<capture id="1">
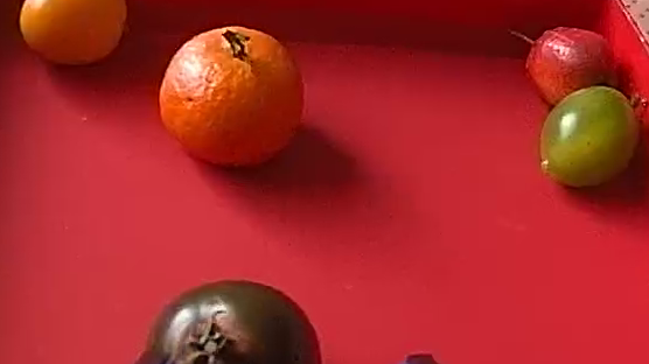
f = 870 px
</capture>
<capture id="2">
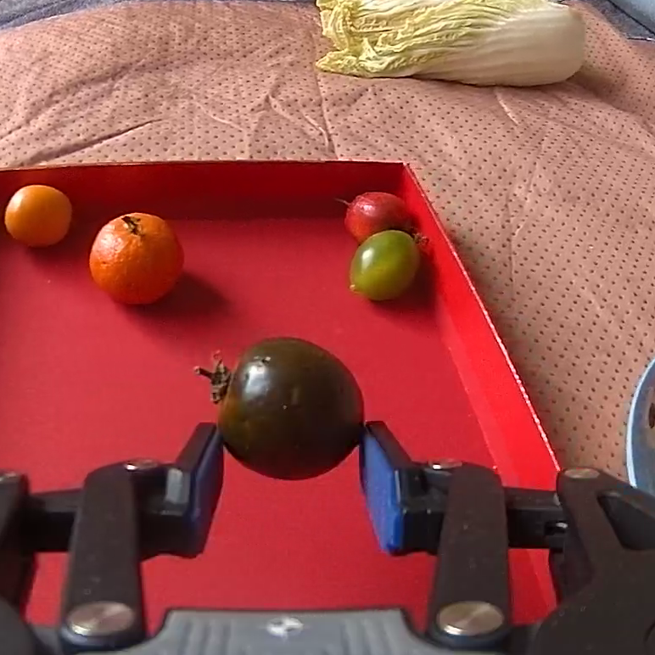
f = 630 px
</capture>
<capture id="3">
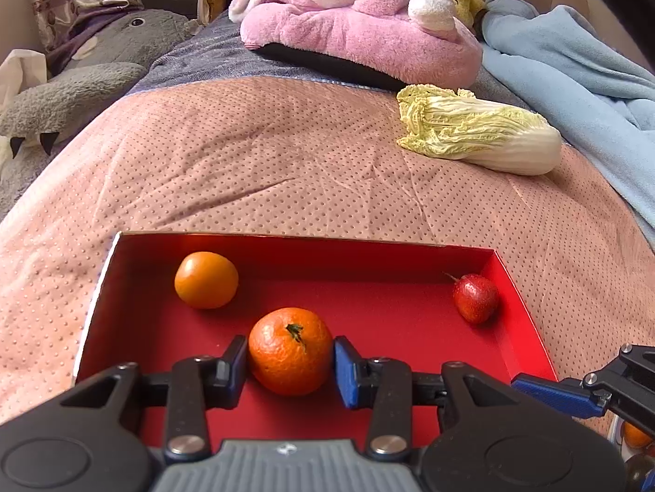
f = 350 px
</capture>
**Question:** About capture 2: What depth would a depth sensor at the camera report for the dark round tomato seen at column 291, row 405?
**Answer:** 0.141 m

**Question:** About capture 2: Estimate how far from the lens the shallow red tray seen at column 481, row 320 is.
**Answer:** 0.243 m

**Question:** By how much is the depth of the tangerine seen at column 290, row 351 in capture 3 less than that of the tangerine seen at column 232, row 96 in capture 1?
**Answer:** 0.100 m

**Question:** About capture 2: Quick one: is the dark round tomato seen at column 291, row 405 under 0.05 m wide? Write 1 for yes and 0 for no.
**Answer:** 1

